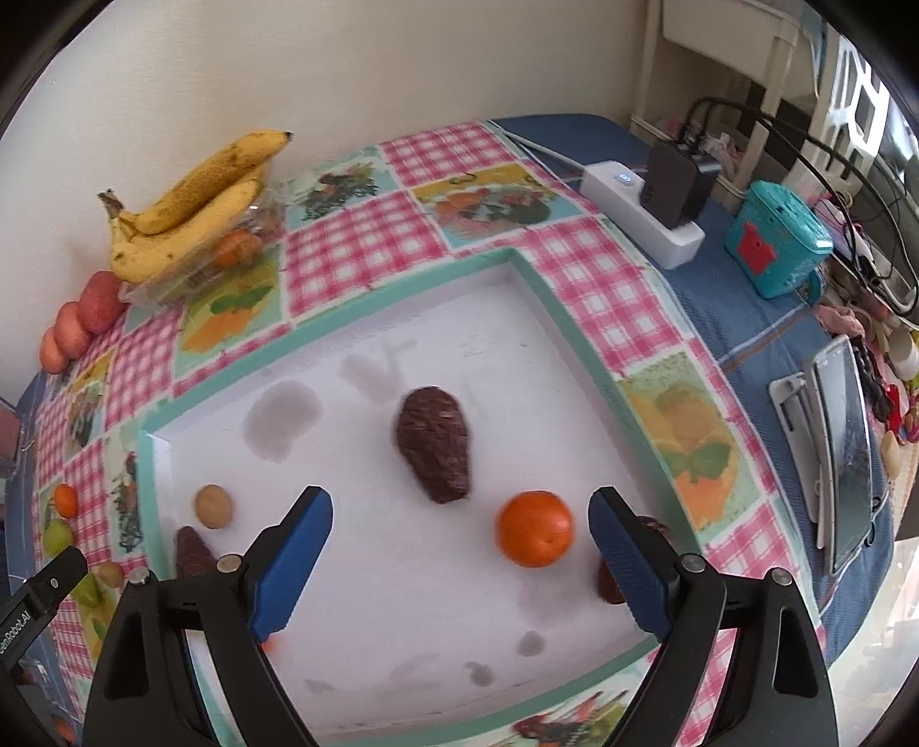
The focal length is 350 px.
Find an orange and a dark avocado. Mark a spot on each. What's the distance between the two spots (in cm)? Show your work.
Orange: pixel (535, 528), depth: about 13.7 cm
Dark avocado: pixel (434, 451), depth: about 15.6 cm
Difference across the image: about 5.2 cm
Depth difference = 15.6 - 13.7 = 1.9 cm
Total distance = sqrt(difference across the image^2 + depth difference^2) = sqrt(5.2^2 + 1.9^2) = 5.5 cm
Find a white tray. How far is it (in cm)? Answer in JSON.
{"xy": [551, 321], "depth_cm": 19.6}
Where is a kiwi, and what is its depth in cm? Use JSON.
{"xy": [213, 506], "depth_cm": 15.9}
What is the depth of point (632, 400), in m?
0.19
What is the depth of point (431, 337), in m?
0.21
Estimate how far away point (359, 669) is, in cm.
13.8
